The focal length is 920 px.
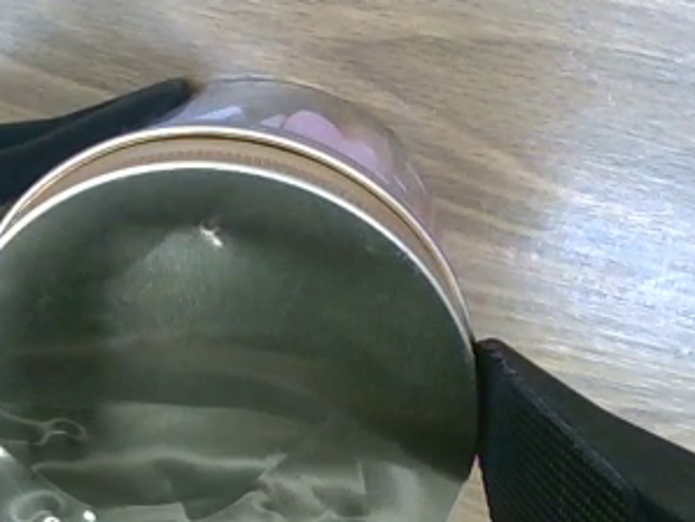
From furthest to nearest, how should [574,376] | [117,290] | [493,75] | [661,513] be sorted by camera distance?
[574,376] > [493,75] > [117,290] > [661,513]

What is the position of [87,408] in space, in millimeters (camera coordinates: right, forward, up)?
(-40, 138, -23)

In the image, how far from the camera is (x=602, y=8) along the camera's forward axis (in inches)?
7.11

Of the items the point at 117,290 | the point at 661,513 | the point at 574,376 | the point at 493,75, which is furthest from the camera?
the point at 574,376

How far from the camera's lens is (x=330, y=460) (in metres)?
0.141

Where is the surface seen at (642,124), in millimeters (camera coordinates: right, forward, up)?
(58, 189, 27)

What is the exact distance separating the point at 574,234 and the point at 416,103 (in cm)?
4.4

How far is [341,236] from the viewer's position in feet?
0.424

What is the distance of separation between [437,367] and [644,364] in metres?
0.089

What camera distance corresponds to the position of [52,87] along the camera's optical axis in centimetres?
19.3

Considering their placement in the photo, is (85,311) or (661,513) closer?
(661,513)

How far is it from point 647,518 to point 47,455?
0.303 feet

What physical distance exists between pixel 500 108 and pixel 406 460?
3.18 inches

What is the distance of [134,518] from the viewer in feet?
0.475

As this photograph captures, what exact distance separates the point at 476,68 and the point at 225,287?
0.269 feet

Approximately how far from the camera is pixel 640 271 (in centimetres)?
20.0

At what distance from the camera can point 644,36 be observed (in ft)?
0.597

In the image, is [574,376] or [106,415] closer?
[106,415]

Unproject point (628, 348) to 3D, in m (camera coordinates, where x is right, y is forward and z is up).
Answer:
(0.061, 0.207, -0.019)

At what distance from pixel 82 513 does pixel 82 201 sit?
0.053 meters

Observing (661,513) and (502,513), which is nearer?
(661,513)

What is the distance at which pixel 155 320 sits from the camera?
0.133 m

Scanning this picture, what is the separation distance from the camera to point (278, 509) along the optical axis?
0.143m
